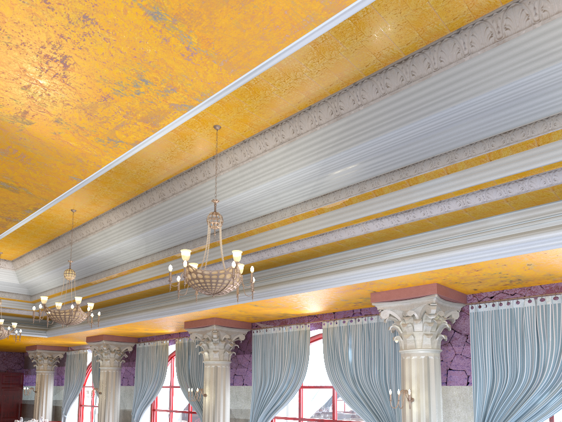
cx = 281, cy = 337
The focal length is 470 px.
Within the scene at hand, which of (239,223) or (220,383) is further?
(220,383)

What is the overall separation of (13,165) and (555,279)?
6.23 meters

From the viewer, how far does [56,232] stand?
963cm

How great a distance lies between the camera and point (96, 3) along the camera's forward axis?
179cm

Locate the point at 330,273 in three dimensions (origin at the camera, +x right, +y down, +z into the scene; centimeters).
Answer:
(71, -91, 673)

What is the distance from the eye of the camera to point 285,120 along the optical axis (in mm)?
5517

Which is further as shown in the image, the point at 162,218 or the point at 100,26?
the point at 162,218

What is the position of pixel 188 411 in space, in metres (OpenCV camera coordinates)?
(-2.47, 1.97, 12.55)

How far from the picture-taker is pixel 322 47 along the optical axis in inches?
172

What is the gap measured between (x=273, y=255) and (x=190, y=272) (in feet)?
7.21

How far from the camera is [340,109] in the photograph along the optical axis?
16.7ft

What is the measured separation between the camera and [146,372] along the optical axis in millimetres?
13027

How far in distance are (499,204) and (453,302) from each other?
7.07 feet

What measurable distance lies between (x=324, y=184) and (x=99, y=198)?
409 centimetres

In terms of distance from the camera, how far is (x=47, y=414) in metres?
16.4

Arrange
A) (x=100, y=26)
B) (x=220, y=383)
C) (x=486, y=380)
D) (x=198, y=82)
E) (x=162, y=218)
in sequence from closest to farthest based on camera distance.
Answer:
1. (x=100, y=26)
2. (x=198, y=82)
3. (x=486, y=380)
4. (x=162, y=218)
5. (x=220, y=383)

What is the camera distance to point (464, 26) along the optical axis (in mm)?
4085

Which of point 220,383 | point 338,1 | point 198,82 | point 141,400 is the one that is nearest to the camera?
point 338,1

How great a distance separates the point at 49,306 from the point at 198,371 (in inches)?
177

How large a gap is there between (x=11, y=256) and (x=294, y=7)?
11.6 meters

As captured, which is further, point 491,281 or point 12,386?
point 12,386

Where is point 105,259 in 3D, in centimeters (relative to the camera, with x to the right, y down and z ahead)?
(-360, -161, 965)

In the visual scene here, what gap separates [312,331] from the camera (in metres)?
9.36
